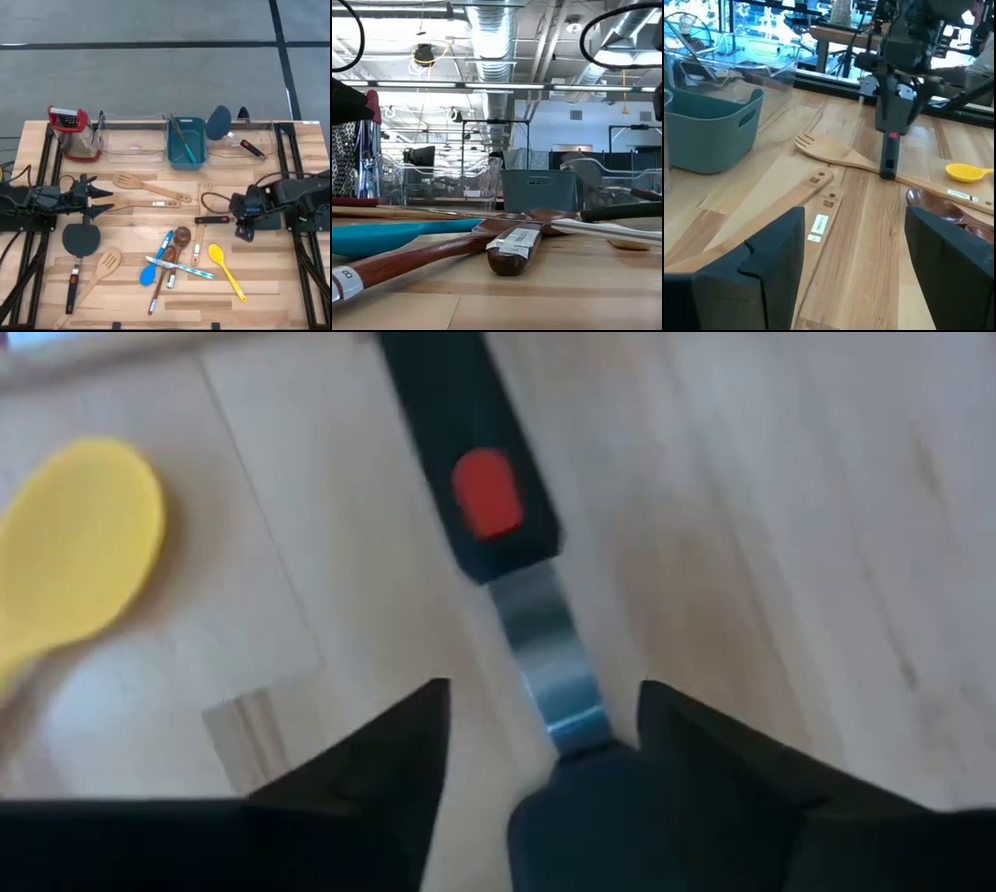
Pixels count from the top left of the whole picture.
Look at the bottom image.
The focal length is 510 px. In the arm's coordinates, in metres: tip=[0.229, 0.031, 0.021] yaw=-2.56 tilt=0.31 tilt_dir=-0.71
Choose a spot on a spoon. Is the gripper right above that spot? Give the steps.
Spoon: at (70, 528)
Going straight down, the gripper lands at: (546, 679)
Error right in the image ≈ -0.135 m
Error up in the image ≈ 0.041 m
Image right, in the arm's axes = (cos(yaw), sin(yaw)) = (cos(-2.56), sin(-2.56)) = (-0.836, -0.549)
Image up, in the arm's axes = (-sin(yaw), cos(yaw)) = (0.549, -0.836)
Move = error right * image right + error up * image up = -0.135 * (-0.836, -0.549) + 0.041 * (0.549, -0.836) = (0.135, 0.040) m
New position = tip + move = (0.229, 0.031) + (0.135, 0.040) = (0.364, 0.071) m
Length of the move = sqrt(0.135^2 + 0.040^2) = 0.141 m
Lined up (within 0.02 m)? 0.141 >= 0.02, so no
